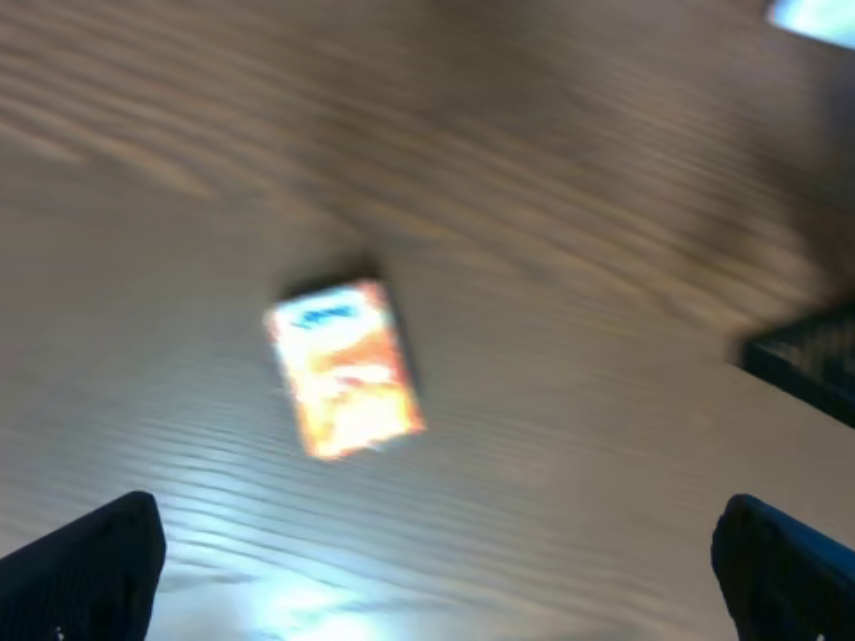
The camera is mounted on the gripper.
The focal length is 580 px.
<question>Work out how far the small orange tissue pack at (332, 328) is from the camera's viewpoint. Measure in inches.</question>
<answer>approximately 10.5 in</answer>
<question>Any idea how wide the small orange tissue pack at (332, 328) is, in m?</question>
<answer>approximately 0.054 m</answer>
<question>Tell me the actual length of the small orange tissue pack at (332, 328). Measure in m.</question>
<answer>approximately 0.076 m</answer>
